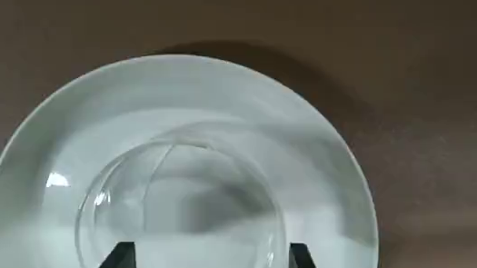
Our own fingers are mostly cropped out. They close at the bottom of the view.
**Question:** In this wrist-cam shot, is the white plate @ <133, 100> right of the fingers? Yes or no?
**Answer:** no

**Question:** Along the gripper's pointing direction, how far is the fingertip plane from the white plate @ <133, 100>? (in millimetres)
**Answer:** 19 millimetres

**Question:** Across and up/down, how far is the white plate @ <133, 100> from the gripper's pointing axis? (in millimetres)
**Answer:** left by 39 millimetres and up by 68 millimetres

